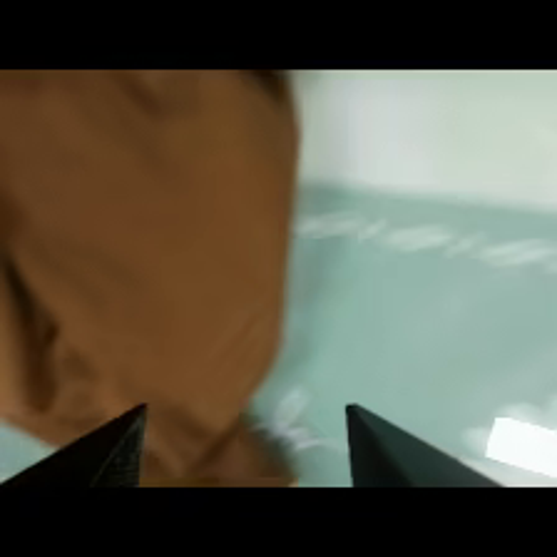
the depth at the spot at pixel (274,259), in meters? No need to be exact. 0.26 m.
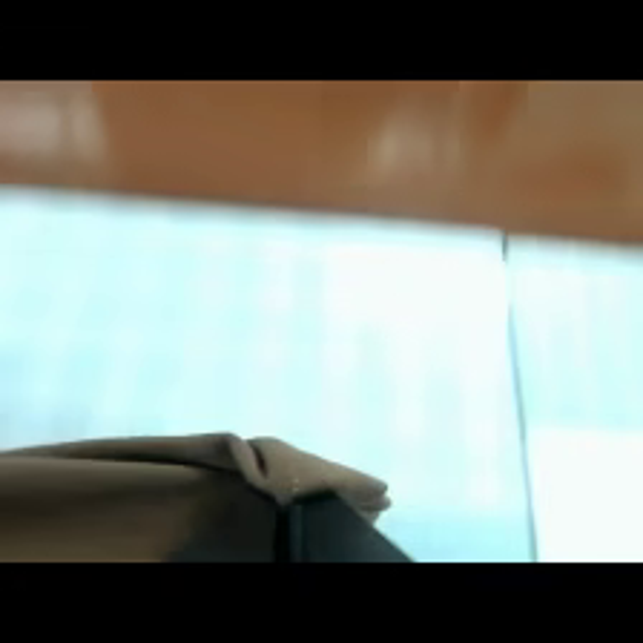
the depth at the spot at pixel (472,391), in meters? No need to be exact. 0.74 m.
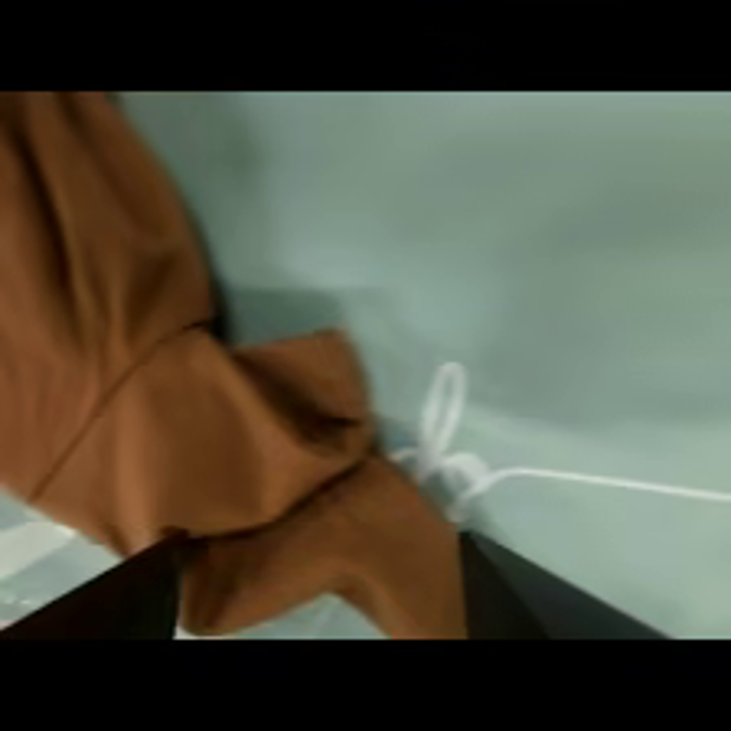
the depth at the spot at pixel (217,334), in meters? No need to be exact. 0.23 m.
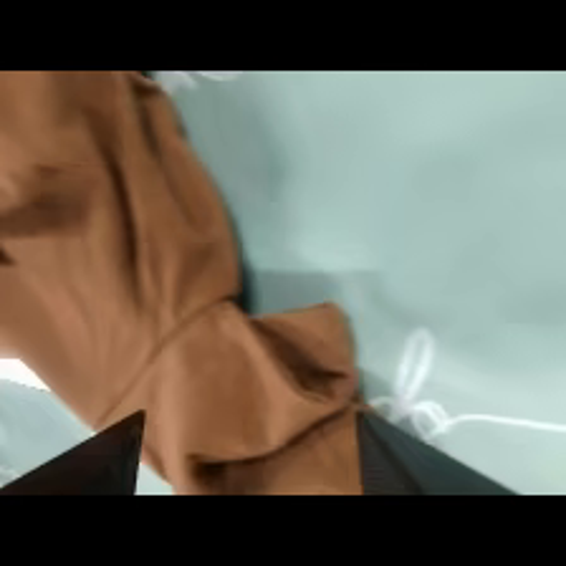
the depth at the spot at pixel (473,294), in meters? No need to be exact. 0.16 m.
